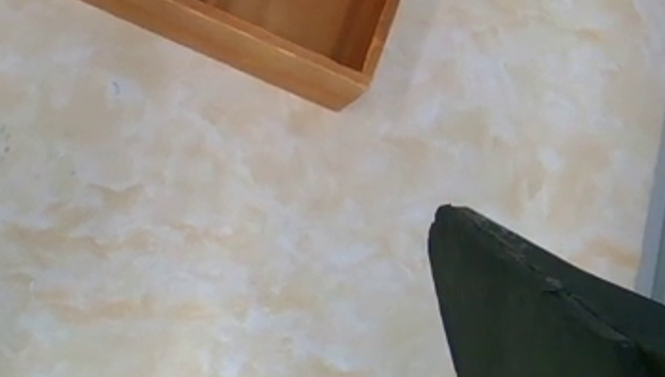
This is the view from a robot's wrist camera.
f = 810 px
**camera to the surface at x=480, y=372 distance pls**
0.132 meters

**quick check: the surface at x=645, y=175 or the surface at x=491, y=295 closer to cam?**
The surface at x=491, y=295

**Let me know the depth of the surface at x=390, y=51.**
0.466 meters

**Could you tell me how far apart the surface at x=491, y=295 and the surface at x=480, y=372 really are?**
0.014 meters

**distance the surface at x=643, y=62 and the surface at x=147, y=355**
0.345 meters

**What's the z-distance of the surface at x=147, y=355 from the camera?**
0.397 meters

